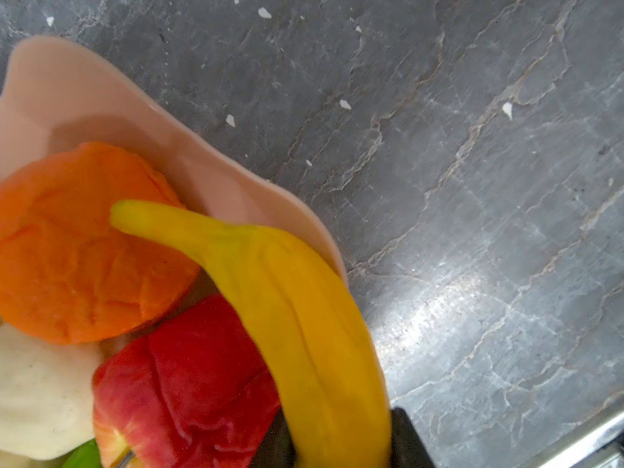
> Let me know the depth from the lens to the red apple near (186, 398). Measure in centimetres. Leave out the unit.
10.0
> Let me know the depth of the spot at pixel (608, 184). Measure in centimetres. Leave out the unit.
14.1
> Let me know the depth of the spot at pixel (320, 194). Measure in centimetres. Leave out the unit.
16.6
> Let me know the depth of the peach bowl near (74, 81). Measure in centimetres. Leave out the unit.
11.3
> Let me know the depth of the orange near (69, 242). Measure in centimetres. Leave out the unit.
10.3
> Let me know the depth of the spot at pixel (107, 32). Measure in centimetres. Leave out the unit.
17.6
